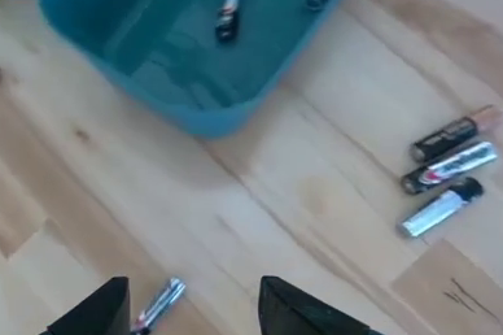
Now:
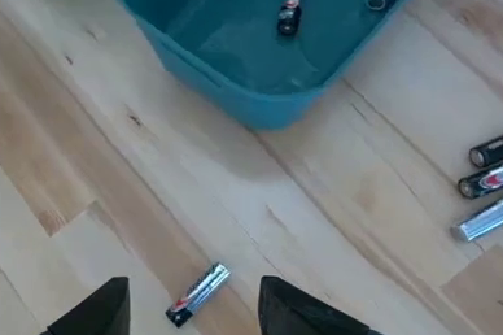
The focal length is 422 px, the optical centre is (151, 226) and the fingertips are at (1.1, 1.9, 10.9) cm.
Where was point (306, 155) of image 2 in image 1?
[253, 160]
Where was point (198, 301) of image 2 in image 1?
[156, 317]
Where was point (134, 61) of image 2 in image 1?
[78, 77]
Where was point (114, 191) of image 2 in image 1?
[66, 208]
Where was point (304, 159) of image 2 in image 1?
[251, 164]
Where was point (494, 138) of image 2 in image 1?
[432, 133]
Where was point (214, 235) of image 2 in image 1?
[169, 249]
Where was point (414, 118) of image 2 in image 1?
[355, 116]
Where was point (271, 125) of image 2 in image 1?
[216, 134]
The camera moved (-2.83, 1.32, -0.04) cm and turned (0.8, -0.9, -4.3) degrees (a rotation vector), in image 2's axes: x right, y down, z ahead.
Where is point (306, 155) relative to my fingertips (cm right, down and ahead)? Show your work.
In image 1: (253, 160)
Lens distortion: small
Corrected for the turn = (253, 160) rotated by (-0.8, 0.9, 4.3) degrees = (264, 174)
Shift in x = 264 − 306 = -42 px
Pixels from centre = 264 − 151 = 113 px
Depth = (focal length × move right − pixels from centre × move ahead) ÷ shift = (422 × (-2.83) − 113 × (-0.04)) ÷ (-42) = (-1194.26 − (-4.52)) ÷ (-42) = -1189.74 ÷ (-42) = 28.3 cm
Right of the camera = (x − centre x) × depth ÷ focal length = (306 − 151) × 28.3 ÷ 422 = 10.4 cm
Down from the camera = (y − centre y) × depth ÷ focal length = (155 − 226) × 28.3 ÷ 422 = -4.8 cm
Offset = (right, down, depth) − fingertips = (10.4, -4.8, 28.3) − (1.1, 1.9, 10.9) = (9.3, -6.7, 17.4) cm
Between the fingers? no
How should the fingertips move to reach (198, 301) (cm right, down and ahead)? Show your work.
In image 1: (156, 317)
Lens distortion: small
Corrected for the turn = (156, 317) rotated by (-0.8, 0.9, 4.3) degrees = (156, 324)
Shift in x = 156 − 198 = -42 px
Pixels from centre = 156 − 151 = 5 px
Depth = (focal length × move right − pixels from centre × move ahead) ÷ shift = (422 × (-2.83) − 5 × (-0.04)) ÷ (-42) = (-1194.26 − (-0.2)) ÷ (-42) = -1194.06 ÷ (-42) = 28.4 cm
Right of the camera = (x − centre x) × depth ÷ focal length = (198 − 151) × 28.4 ÷ 422 = 3.2 cm
Down from the camera = (y − centre y) × depth ÷ focal length = (301 − 226) × 28.4 ÷ 422 = 5.0 cm
Offset = (right, down, depth) − fingertips = (3.2, 5.0, 28.4) − (1.1, 1.9, 10.9) = (2.1, 3.1, 17.5) cm
Between the fingers? no
